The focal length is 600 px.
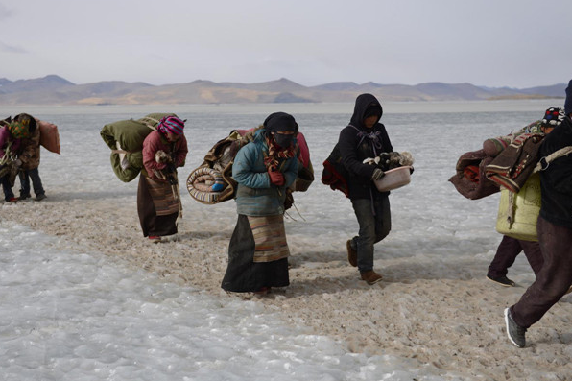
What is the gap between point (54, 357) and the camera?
188 inches

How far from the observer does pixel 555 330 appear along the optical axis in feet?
17.3

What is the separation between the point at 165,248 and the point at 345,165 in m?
3.26

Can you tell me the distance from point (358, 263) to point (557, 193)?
8.45ft

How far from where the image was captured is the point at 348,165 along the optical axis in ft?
19.8

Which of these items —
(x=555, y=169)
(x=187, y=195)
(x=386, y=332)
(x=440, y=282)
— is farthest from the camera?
(x=187, y=195)

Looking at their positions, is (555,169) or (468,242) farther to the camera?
(468,242)

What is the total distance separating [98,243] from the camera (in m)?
8.41

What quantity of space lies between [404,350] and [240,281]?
6.36 ft

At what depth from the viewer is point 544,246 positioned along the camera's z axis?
4.57 m

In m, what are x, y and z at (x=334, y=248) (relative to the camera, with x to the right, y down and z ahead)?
(0.66, 0.79, 8.21)

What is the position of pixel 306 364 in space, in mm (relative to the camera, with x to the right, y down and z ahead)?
(161, 1371, 4728)

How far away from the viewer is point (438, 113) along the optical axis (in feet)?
198

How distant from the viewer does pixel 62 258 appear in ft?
25.0

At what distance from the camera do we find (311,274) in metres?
7.01

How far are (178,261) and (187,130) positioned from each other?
2743cm

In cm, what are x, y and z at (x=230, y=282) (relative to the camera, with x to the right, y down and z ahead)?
(-58, 96, 622)

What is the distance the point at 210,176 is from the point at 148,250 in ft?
6.95

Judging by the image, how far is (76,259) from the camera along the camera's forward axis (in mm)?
7576

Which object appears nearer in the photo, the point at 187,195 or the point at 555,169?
the point at 555,169

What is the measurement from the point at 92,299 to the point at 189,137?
22.4 m

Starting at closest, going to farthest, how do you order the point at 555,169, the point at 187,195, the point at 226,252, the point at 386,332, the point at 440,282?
the point at 555,169, the point at 386,332, the point at 440,282, the point at 226,252, the point at 187,195

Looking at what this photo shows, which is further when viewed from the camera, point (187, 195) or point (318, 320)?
point (187, 195)
